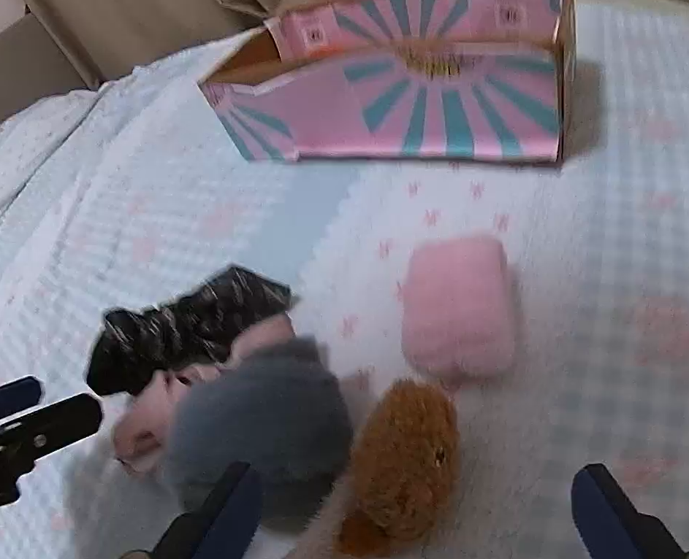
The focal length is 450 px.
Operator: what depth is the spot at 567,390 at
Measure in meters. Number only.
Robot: 0.194
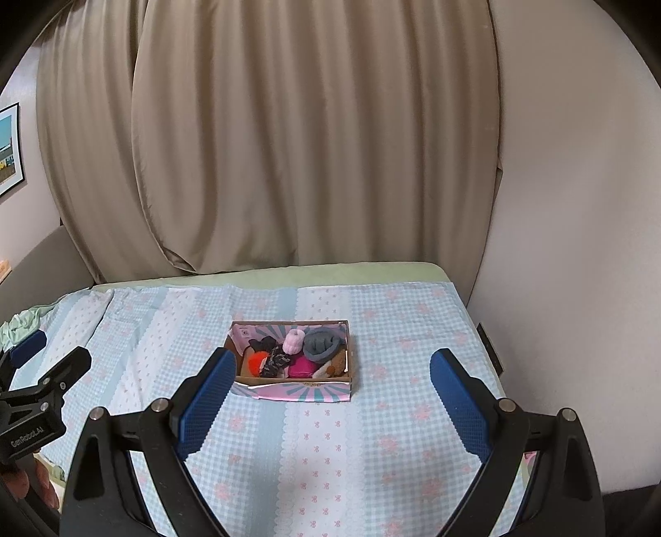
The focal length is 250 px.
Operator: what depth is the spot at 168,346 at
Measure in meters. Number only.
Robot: 0.710
